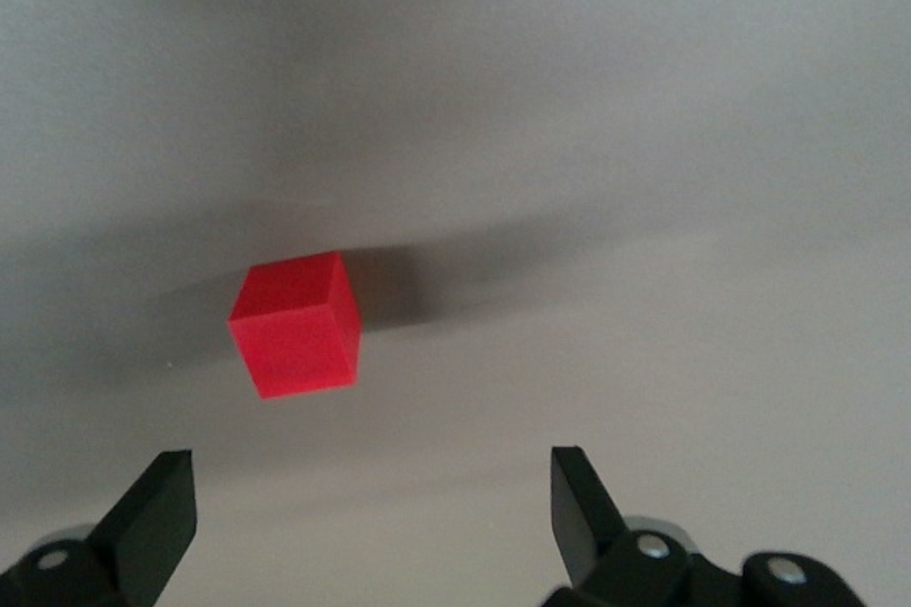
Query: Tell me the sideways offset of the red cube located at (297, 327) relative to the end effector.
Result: left 1.0 inches
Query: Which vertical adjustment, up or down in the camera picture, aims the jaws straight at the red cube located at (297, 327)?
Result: up
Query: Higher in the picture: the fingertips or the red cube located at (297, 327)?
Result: the red cube located at (297, 327)
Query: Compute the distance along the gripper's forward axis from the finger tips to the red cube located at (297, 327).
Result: approx. 1.4 inches
